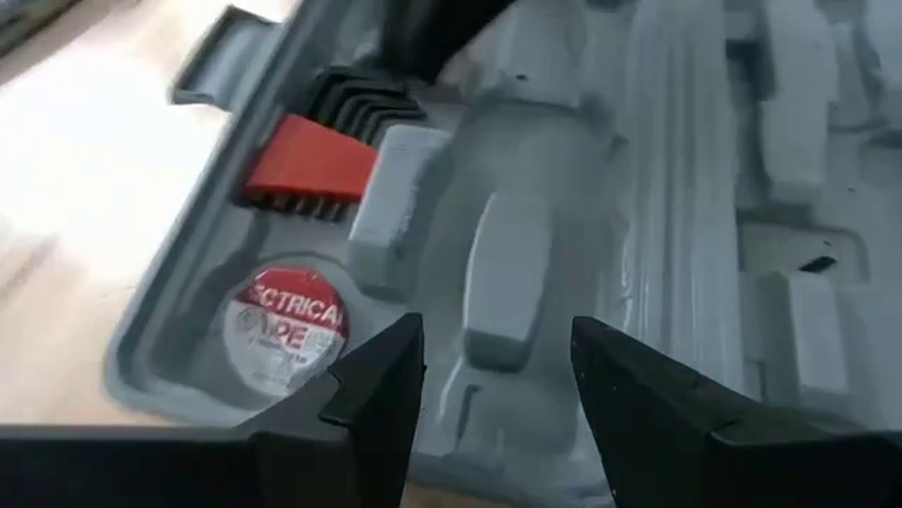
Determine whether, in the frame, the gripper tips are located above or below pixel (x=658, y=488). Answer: above
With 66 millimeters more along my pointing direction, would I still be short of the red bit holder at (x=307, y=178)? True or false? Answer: false
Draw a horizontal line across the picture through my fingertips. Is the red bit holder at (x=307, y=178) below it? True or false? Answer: false
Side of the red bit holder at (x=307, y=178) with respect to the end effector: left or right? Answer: left
